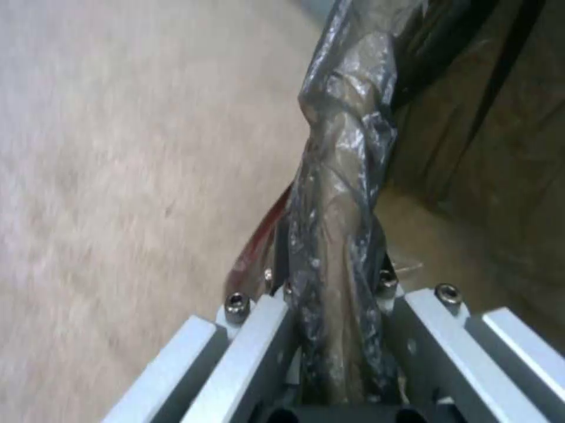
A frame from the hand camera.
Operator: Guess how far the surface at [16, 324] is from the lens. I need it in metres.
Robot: 0.324 metres
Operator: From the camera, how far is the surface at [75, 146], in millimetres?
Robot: 443 millimetres
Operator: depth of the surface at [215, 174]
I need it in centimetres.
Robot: 47.8 centimetres
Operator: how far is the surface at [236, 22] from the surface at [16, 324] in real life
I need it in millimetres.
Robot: 600 millimetres
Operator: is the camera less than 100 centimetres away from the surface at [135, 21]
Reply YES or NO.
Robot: YES
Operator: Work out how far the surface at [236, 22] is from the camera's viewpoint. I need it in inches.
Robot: 27.1 inches
